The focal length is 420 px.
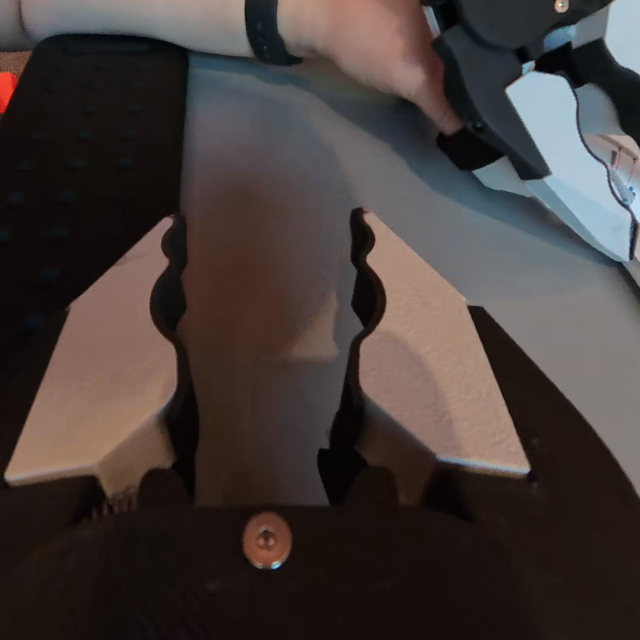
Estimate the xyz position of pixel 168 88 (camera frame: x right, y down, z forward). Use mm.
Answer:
(-90, -138, 220)

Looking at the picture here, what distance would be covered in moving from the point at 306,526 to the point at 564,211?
189 mm

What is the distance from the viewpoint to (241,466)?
0.526ft

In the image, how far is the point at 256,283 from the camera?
0.629 ft

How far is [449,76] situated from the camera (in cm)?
16.3

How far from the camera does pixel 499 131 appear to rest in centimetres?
16.6

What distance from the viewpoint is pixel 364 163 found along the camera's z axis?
23.1 cm

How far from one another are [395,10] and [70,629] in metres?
0.236

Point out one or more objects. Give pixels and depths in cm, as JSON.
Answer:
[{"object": "black wristband", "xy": [272, 0], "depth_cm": 20.5}]

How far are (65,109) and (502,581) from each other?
258 millimetres

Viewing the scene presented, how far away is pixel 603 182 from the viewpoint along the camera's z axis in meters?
0.183

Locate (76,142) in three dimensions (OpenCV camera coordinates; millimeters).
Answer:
(-126, -91, 190)

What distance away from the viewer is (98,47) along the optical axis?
224 mm

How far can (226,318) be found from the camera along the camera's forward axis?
0.183 m

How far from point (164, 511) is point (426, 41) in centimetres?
21.1
